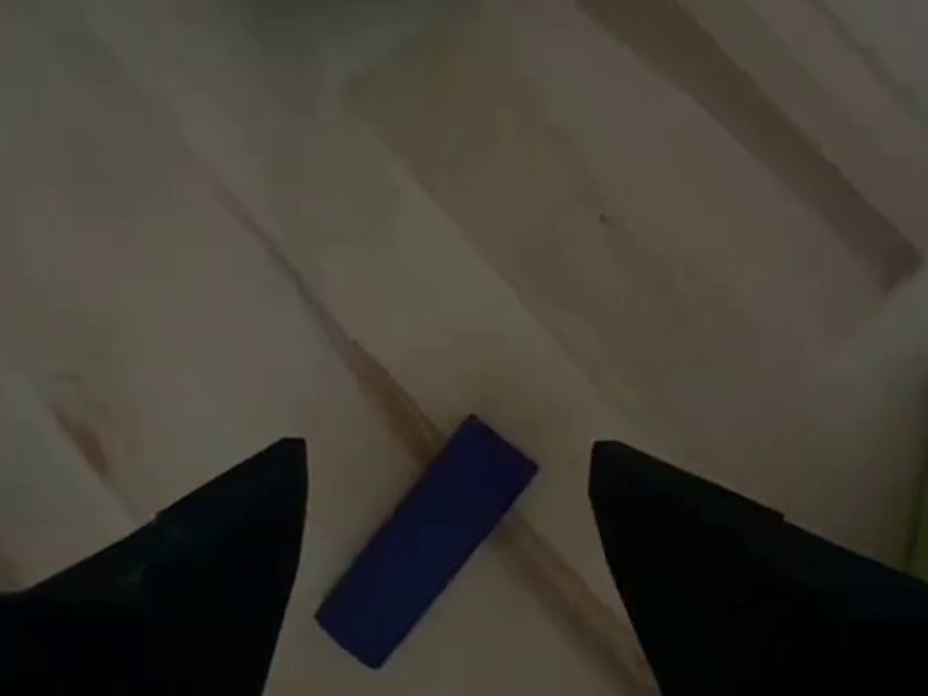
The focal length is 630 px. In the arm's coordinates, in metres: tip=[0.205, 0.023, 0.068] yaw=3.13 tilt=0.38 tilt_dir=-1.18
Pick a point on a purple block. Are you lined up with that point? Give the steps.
Purple block: pixel (428, 542)
Spot straight below the gripper: (470, 407)
Error right in the picture ≈ -0.013 m
Error up in the picture ≈ -0.039 m
Picture right, in the arm's axes = (cos(yaw), sin(yaw)) = (cos(3.13), sin(3.13)) = (-1.000, 0.012)
Picture up, in the arm's axes = (-sin(yaw), cos(yaw)) = (-0.012, -1.000)
Move = error right × picture right + error up × picture up = -0.013 × (-1.000, 0.012) + (-0.039) × (-0.012, -1.000) = (0.013, 0.039) m
Target = tip + move = (0.205, 0.023) + (0.013, 0.039) = (0.218, 0.062) m
Length of the move = √(0.013² + 0.039²) = 0.041 m
Lined up (within 0.02 m)? 0.041 ≥ 0.02, so no
